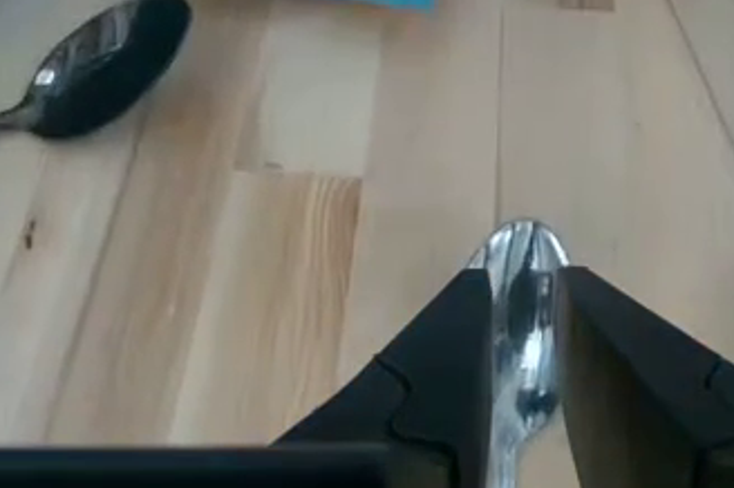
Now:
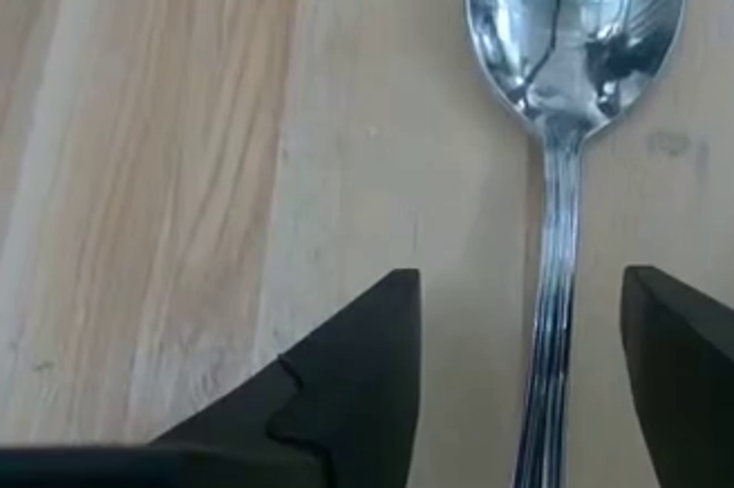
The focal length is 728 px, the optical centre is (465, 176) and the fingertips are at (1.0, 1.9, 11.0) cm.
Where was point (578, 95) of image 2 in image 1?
[514, 418]
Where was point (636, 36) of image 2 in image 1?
[543, 390]
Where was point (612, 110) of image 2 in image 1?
[531, 428]
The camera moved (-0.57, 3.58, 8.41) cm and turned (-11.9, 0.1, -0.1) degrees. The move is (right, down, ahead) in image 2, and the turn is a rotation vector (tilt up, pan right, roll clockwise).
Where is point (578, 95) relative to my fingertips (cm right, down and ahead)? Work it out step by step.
Match in image 1: (514, 418)
Lens distortion: small
With the camera's turn undone = (514, 418) rotated by (11.9, -0.1, 0.1) degrees = (510, 259)
Disparity in y = 259 - 95 = 164 px
Pixels from centre = 259 - 176 = 83 px
Depth = (focal length * move down - pixels from centre * move ahead) / disparity = (728 * 3.58 - 83 * 8.41) / 164 = (2606.24 - 698.03) / 164 = 1908.21 / 164 = 11.6 cm
Right of the camera = (x - centre x) * depth / focal length = (578 - 465) * 11.6 / 728 = 1.8 cm
Down from the camera = (y - centre y) * depth / focal length = (95 - 176) * 11.6 / 728 = -1.3 cm
From the fingertips = (right, down, depth) - fingertips = (1.8, -1.3, 11.6) - (1.0, 1.9, 11.0) = (0.8, -3.2, 0.6) cm
Between the fingers? no
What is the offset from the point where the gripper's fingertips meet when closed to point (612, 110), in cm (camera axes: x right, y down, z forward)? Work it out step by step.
Match in image 1: (531, 428)
Lens distortion: small
With the camera's turn undone = (531, 428) rotated by (11.9, -0.1, 0.1) degrees = (526, 268)
Disparity in y = 268 - 110 = 158 px
Pixels from centre = 268 - 176 = 92 px
Depth = (focal length * move down - pixels from centre * move ahead) / disparity = (728 * 3.58 - 92 * 8.41) / 158 = (2606.24 - 773.72) / 158 = 1832.52 / 158 = 11.6 cm
Right of the camera = (x - centre x) * depth / focal length = (612 - 465) * 11.6 / 728 = 2.3 cm
Down from the camera = (y - centre y) * depth / focal length = (110 - 176) * 11.6 / 728 = -1.1 cm
From the fingertips = (right, down, depth) - fingertips = (2.3, -1.1, 11.6) - (1.0, 1.9, 11.0) = (1.3, -3.0, 0.6) cm
Between the fingers? no
